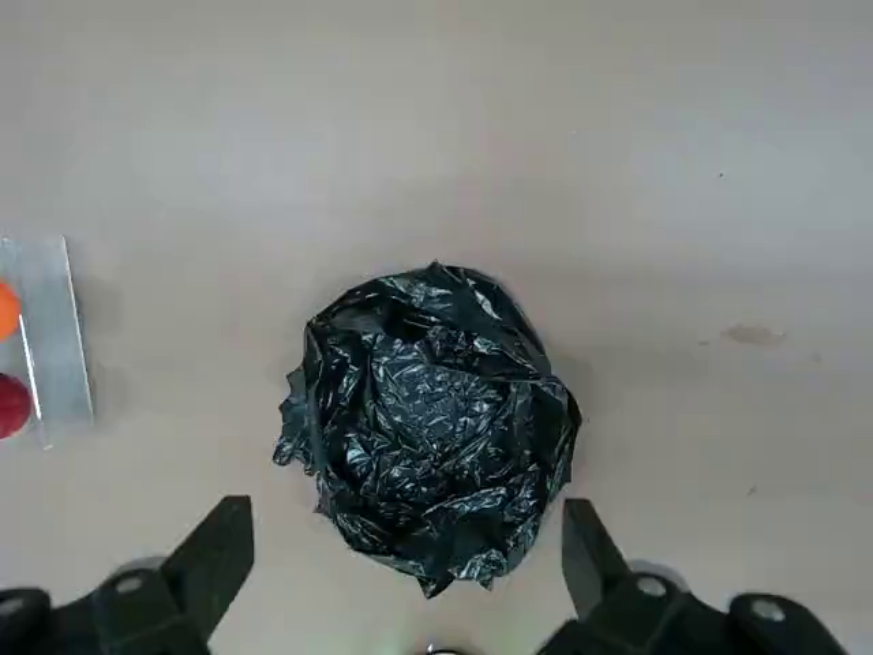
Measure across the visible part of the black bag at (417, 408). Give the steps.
Real span: about 36.1 cm
Edge pixels: (329, 306), (532, 541)
Apparent span = sqrt((532 - 329)^2 + (541 - 306)^2) = 311 px
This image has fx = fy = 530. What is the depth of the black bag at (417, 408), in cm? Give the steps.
Depth = focal length * real span / apparent span = 530 * 36.1 / 311 = 61.5 cm
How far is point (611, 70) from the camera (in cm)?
56.4
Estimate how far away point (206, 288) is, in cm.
61.7
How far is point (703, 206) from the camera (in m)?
0.595
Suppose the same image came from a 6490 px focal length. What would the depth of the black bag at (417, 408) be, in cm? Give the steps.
Depth = focal length * real span / apparent span = 6490 * 36.1 / 311 = 753.3 cm
